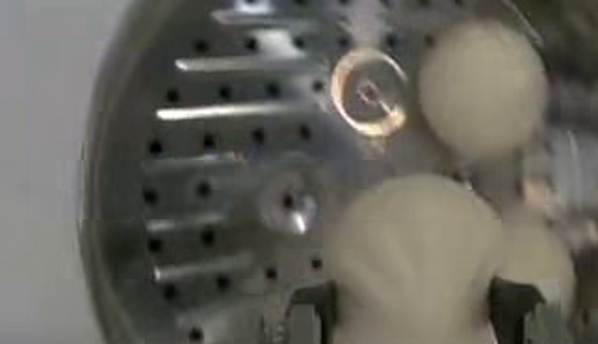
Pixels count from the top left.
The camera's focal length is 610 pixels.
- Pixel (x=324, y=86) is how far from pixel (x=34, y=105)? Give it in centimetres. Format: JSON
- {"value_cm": 20.8}
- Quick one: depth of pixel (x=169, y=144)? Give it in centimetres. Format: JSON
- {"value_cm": 30.1}
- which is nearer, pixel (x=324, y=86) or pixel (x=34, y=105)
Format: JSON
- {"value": "pixel (x=324, y=86)"}
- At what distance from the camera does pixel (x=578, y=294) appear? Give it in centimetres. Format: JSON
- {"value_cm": 34.2}
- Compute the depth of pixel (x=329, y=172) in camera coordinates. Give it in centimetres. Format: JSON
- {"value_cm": 32.6}
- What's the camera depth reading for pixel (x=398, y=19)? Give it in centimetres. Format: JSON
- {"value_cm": 33.9}
